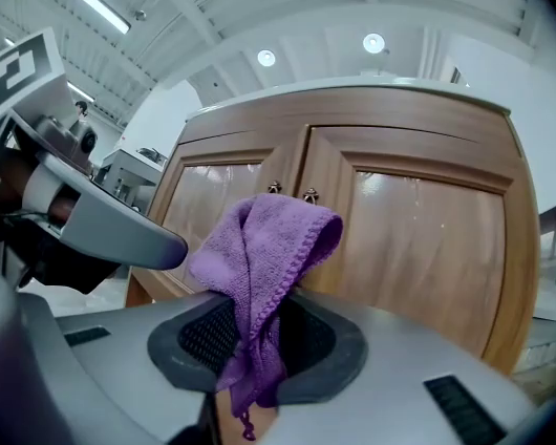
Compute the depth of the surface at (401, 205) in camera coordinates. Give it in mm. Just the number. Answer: 123
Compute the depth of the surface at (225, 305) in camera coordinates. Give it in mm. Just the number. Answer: 80
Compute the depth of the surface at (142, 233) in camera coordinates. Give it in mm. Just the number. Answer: 72
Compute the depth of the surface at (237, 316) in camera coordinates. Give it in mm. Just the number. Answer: 90
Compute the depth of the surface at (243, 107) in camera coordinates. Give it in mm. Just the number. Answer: 217
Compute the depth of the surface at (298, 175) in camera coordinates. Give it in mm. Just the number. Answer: 157
